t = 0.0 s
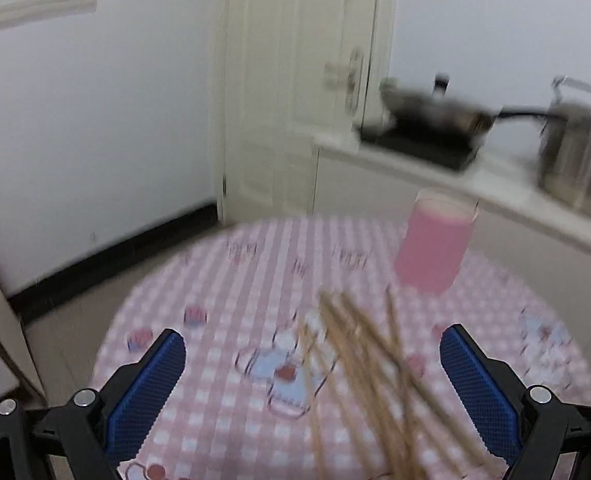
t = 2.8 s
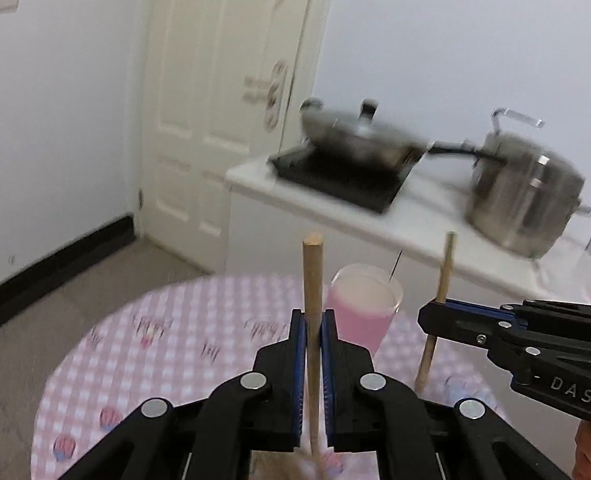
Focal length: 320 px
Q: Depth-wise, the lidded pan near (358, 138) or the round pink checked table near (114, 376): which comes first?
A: Of the two, the lidded pan near (358, 138) and the round pink checked table near (114, 376), the one nearest the camera is the round pink checked table.
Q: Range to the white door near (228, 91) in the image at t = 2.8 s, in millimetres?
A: The range from the camera to the white door near (228, 91) in the image at t = 2.8 s is 1128 mm.
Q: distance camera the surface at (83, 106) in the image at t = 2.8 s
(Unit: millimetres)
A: The surface at (83, 106) in the image at t = 2.8 s has a depth from the camera of 1148 mm.
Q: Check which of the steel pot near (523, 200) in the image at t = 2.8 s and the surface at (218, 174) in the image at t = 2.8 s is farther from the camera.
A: Of the two, the steel pot near (523, 200) in the image at t = 2.8 s and the surface at (218, 174) in the image at t = 2.8 s, the farther is the surface at (218, 174) in the image at t = 2.8 s.
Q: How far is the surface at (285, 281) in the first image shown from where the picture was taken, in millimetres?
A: Measured from the camera, the surface at (285, 281) in the first image shown is 394 mm away.
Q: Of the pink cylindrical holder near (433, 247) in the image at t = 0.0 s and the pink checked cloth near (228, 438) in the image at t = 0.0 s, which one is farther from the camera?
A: When the pink checked cloth near (228, 438) in the image at t = 0.0 s and the pink cylindrical holder near (433, 247) in the image at t = 0.0 s are compared by camera distance, the farther is the pink cylindrical holder.
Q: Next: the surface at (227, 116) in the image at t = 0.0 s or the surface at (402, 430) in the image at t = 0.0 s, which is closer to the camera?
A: In the depth comparison of the surface at (227, 116) in the image at t = 0.0 s and the surface at (402, 430) in the image at t = 0.0 s, the closer one is the surface at (402, 430) in the image at t = 0.0 s.
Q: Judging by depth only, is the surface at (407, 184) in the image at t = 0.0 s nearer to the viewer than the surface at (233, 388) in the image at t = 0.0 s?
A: No.
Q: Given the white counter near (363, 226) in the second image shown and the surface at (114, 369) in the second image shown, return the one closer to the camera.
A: Looking at the white counter near (363, 226) in the second image shown and the surface at (114, 369) in the second image shown, the camera sits closer to the surface at (114, 369) in the second image shown.
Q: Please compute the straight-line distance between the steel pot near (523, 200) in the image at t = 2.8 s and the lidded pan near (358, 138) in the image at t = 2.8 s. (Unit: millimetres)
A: The vector from the steel pot near (523, 200) in the image at t = 2.8 s to the lidded pan near (358, 138) in the image at t = 2.8 s has a length of 377 mm.
